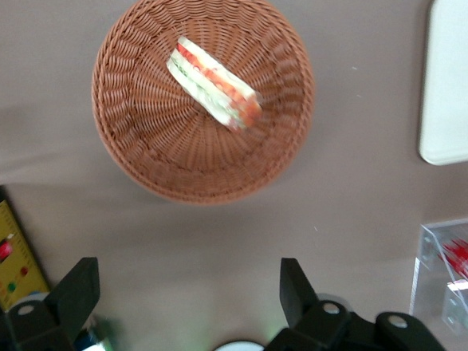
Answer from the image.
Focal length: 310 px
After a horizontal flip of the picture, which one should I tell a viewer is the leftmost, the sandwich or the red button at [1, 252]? the sandwich
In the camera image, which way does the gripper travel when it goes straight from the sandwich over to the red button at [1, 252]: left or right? left
